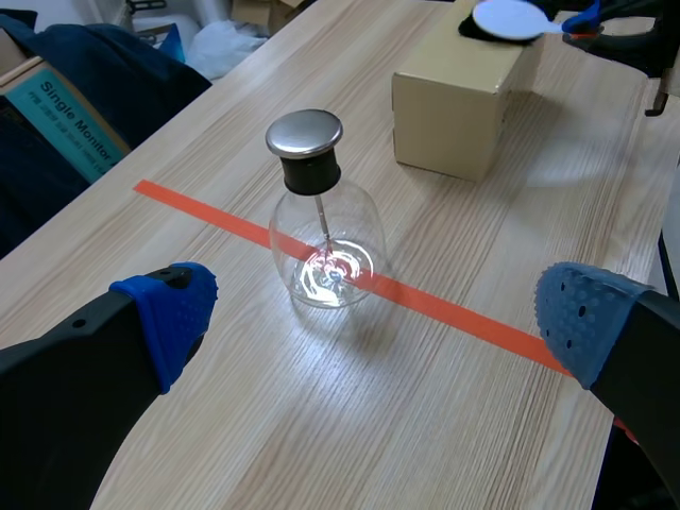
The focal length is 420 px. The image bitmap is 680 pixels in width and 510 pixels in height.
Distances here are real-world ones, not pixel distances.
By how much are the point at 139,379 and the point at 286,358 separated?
0.854 feet

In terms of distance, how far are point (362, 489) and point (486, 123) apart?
0.312 m

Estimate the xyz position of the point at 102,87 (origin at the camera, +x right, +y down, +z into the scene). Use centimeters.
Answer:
(-32.4, -23.8, 55.5)

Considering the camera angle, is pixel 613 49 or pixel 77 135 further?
pixel 77 135

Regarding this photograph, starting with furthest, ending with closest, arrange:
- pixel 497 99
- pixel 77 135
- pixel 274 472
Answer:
1. pixel 77 135
2. pixel 497 99
3. pixel 274 472

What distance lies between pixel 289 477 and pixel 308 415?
1.71 inches

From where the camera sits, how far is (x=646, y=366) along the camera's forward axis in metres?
0.077

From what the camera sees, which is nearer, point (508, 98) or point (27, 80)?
point (508, 98)

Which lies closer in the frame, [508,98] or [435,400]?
[435,400]

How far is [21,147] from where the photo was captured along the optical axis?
1.640 feet

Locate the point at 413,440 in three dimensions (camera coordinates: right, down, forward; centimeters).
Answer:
(4.9, 12.3, 29.0)

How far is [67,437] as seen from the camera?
6.9 centimetres

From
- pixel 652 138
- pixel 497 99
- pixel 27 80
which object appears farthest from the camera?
pixel 27 80

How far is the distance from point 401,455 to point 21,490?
0.851ft

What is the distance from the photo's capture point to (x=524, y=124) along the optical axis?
1.536 feet

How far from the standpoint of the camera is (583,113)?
0.465m

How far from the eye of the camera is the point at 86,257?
44.9 centimetres

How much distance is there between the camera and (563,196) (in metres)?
0.399

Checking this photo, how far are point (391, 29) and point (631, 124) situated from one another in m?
0.380

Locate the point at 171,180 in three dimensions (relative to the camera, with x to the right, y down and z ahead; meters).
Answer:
(-0.209, -0.103, 0.507)

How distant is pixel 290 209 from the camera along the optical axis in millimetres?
304

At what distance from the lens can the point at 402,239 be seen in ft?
1.302

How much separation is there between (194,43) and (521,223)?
7.910 ft
